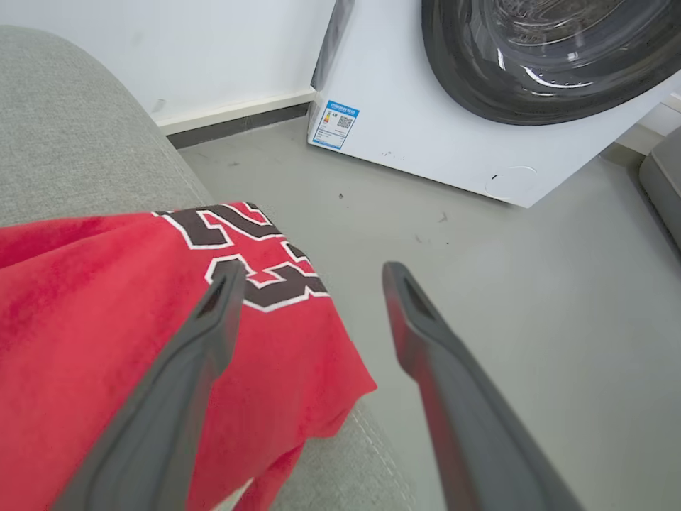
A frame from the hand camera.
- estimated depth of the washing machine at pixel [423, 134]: 77 cm.
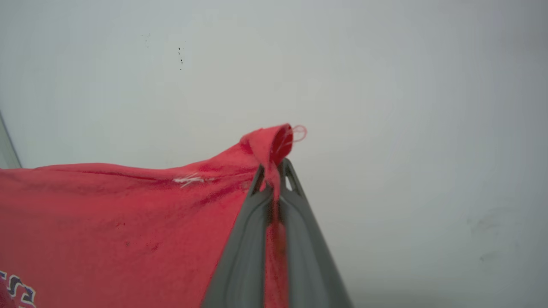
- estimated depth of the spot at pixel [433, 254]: 46 cm.
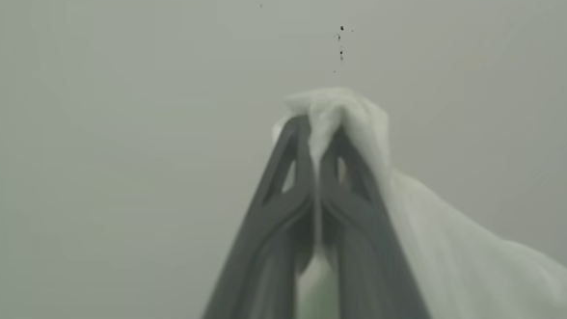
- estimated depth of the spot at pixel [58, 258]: 47 cm.
